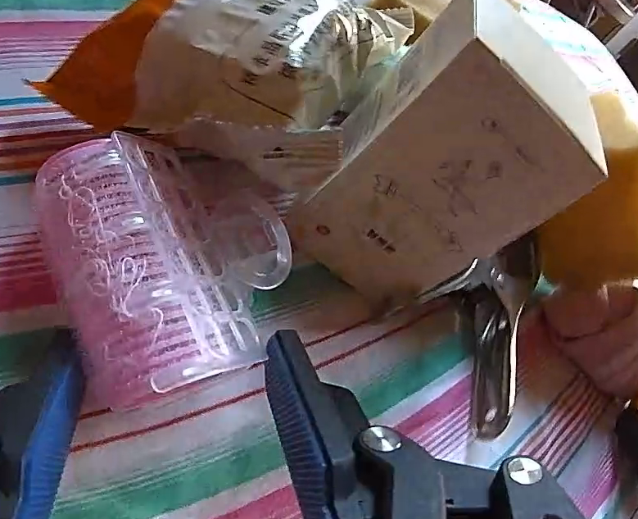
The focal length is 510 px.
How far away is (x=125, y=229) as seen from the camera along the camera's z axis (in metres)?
0.107

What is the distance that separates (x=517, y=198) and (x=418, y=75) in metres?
0.042

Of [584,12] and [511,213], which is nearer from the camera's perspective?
[511,213]

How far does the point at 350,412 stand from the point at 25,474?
0.060m

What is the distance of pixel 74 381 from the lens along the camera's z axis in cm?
9.7

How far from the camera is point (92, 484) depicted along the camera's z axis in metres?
0.107

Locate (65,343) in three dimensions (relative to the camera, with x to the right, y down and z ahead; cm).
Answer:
(-5.6, 2.0, 10.2)

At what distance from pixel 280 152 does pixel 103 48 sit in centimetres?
5.8

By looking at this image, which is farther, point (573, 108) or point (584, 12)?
point (584, 12)

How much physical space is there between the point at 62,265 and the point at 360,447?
7.7cm

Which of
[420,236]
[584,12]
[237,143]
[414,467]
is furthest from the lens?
[584,12]

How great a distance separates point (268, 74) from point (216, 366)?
72 millimetres

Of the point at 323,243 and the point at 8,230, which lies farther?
the point at 323,243

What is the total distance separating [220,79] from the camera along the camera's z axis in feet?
0.392

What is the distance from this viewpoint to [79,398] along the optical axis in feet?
0.332

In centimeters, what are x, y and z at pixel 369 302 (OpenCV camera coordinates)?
(1.8, 1.5, 17.9)

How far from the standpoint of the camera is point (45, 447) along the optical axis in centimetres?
7.5

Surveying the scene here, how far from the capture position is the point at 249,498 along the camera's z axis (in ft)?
0.419

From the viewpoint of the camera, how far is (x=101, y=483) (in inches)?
4.26

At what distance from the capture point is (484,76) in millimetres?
108

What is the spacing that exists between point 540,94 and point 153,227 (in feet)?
0.321

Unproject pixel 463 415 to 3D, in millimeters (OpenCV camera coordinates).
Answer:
(58, 59, 184)

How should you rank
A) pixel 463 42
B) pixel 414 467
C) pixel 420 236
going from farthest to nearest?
pixel 420 236
pixel 463 42
pixel 414 467
